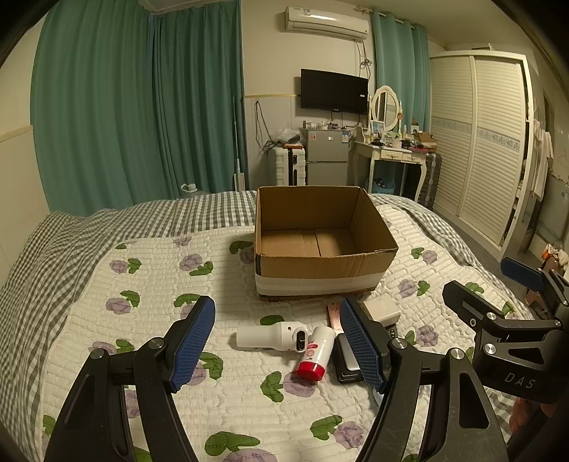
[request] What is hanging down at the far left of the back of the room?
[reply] a green curtain
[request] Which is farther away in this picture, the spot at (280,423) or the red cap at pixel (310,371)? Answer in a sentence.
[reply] The red cap at pixel (310,371) is further away.
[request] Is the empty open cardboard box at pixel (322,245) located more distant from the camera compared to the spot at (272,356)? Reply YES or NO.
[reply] YES.
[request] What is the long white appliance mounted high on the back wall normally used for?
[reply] cooling the room
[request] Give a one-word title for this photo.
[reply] Bedroom
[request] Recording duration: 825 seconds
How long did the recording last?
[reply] 825 seconds
